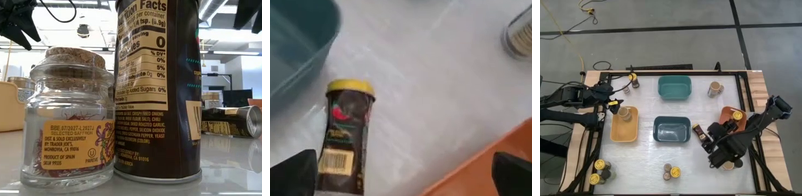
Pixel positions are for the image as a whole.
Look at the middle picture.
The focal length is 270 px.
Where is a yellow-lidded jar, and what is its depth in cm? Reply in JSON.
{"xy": [345, 137], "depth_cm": 24.1}
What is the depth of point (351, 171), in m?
0.23
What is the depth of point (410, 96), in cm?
31.6
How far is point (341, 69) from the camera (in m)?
0.31
